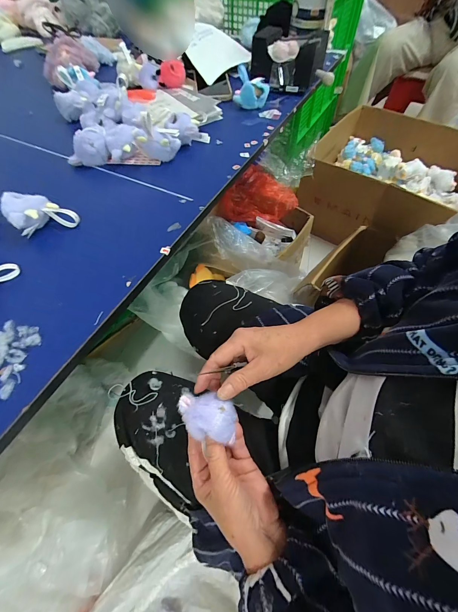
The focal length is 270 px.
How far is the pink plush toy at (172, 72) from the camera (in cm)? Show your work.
Edges: (172, 59), (172, 89)
True size ≈ 6.6 cm
Size in pixels = 89 - 59 = 30 px
Depth = focal length · true size / size in pixels = 270 · 6.6 / 30 = 59.4 cm
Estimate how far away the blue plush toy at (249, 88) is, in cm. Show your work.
Edges: (244, 64), (244, 109)
True size ≈ 9.5 cm
Size in pixels = 109 - 64 = 45 px
Depth = focal length · true size / size in pixels = 270 · 9.5 / 45 = 57.0 cm
